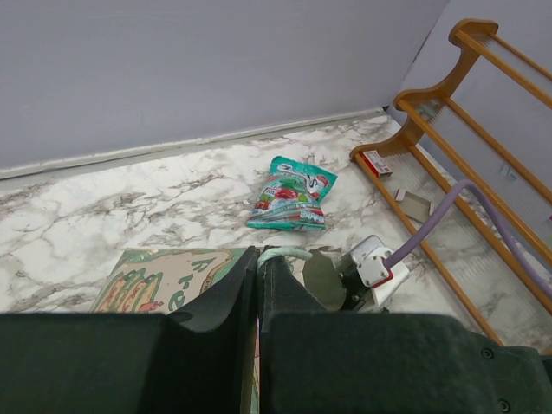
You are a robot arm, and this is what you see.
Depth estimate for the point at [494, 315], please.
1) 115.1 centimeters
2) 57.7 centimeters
2
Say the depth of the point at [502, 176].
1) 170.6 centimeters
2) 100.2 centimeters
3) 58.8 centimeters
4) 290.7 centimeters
3
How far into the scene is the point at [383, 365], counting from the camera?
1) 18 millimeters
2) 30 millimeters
2
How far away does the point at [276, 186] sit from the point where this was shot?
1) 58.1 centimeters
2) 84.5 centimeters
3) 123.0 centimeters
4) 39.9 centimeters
1
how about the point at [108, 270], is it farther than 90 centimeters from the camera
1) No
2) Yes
1
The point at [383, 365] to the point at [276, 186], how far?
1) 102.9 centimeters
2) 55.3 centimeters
2
